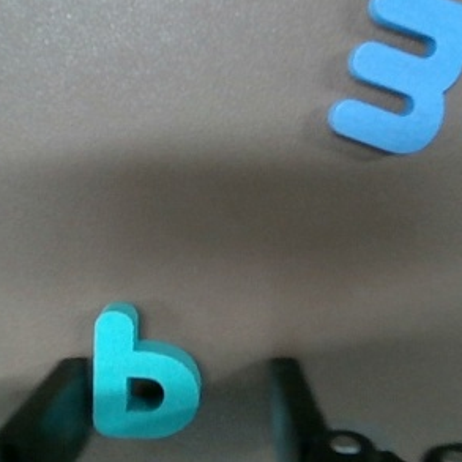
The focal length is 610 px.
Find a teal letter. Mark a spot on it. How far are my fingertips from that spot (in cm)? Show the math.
Where the fingertips would meet: pixel (176, 387), depth ≈ 16.4 cm
Teal letter: pixel (126, 361), depth ≈ 14.5 cm
Forward = object depth − fingertip depth = 14.5 − 16.4 = -1.9 cm
Right of the fingertips ≈ -1.0 cm
Down from the fingertips ≈ -1.3 cm
Total distance = √(forward² + right² + down²) = √((-1.9)² + (-1.0)² + (-1.3)²) = 2.5 cm
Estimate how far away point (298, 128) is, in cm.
14.5
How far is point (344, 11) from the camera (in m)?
0.143
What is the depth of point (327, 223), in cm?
14.8
